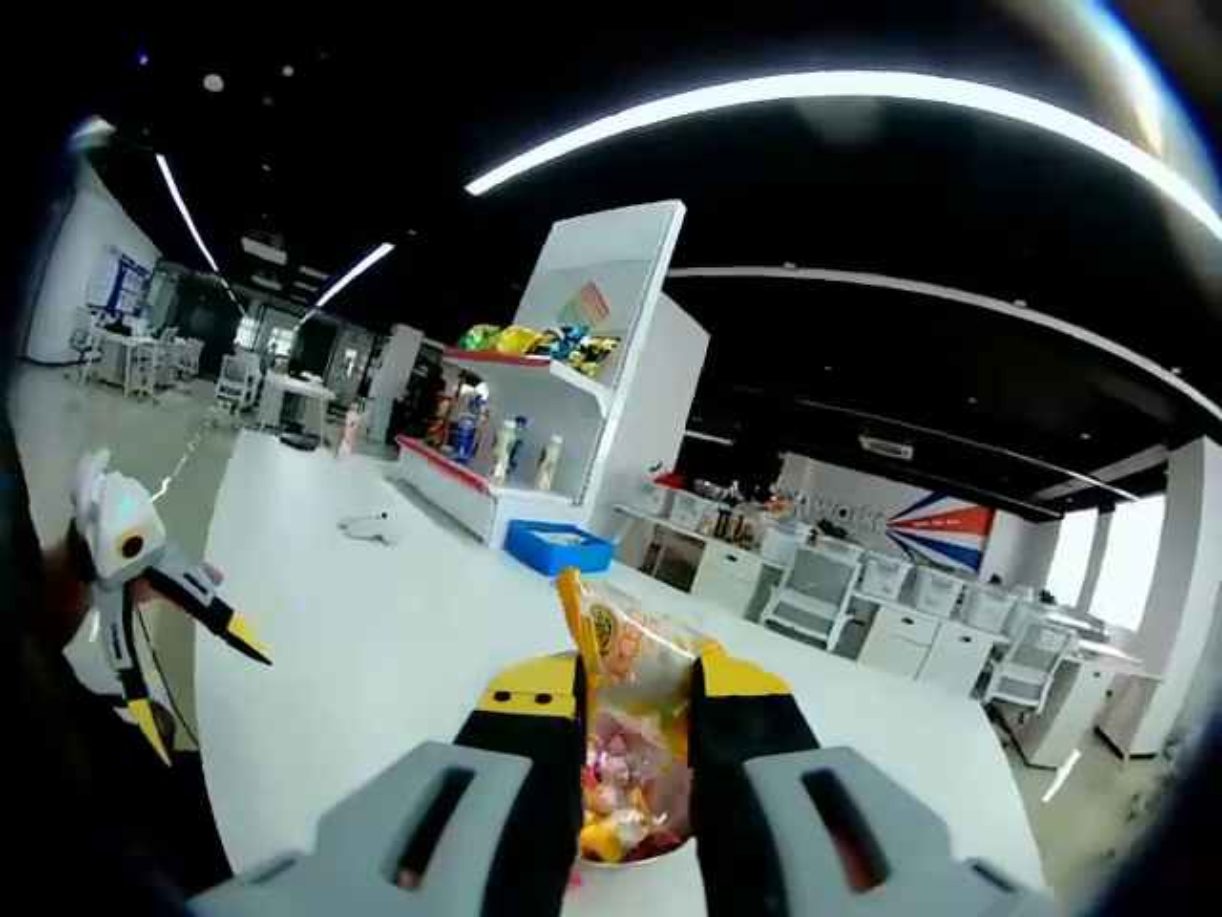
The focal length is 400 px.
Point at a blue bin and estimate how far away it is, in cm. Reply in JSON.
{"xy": [537, 553], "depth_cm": 99.2}
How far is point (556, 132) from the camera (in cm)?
158.6
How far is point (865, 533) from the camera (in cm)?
753.8
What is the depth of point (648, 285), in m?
1.314
